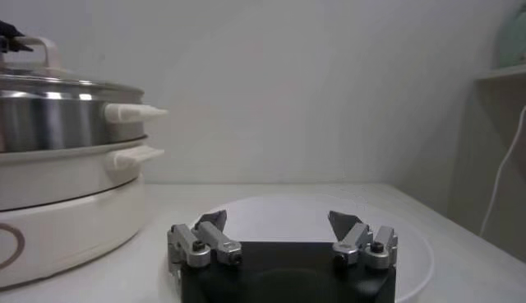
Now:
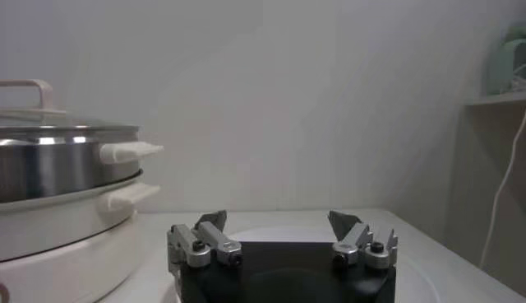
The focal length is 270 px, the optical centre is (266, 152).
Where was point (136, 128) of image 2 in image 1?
[141, 92]
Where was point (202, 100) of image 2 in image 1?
[206, 72]
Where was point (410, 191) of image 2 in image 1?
[414, 166]
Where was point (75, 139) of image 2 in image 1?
[81, 96]
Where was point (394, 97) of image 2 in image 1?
[401, 70]
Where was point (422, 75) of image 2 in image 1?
[430, 47]
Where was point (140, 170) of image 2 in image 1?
[145, 135]
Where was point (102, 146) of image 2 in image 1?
[107, 105]
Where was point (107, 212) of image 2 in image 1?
[113, 170]
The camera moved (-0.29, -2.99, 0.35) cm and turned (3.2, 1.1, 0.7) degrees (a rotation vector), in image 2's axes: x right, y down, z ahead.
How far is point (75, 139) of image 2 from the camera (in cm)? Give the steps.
Match in image 1: (81, 96)
Lens distortion: small
Corrected for the turn = (81, 96) rotated by (-3.2, -1.1, -0.7) degrees = (75, 113)
Parallax in y = 113 - 139 = -26 px
Pixels from centre = 113 - 152 = -39 px
Depth = (focal length × move down - pixels from centre × move ahead) / parallax = (270 × (-2.99) - (-39) × 0.35) / (-26) = (-807.3 - (-13.65)) / (-26) = -793.65 / (-26) = 30.5 cm
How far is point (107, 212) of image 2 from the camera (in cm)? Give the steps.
Match in image 1: (113, 170)
Lens distortion: small
Corrected for the turn = (113, 170) rotated by (-3.2, -1.1, -0.7) degrees = (106, 187)
Parallax in y = 187 - 212 = -25 px
Pixels from centre = 187 - 152 = 35 px
Depth = (focal length × move down - pixels from centre × move ahead) / parallax = (270 × (-2.99) - 35 × 0.35) / (-25) = (-807.3 - 12.25) / (-25) = -819.55 / (-25) = 32.8 cm
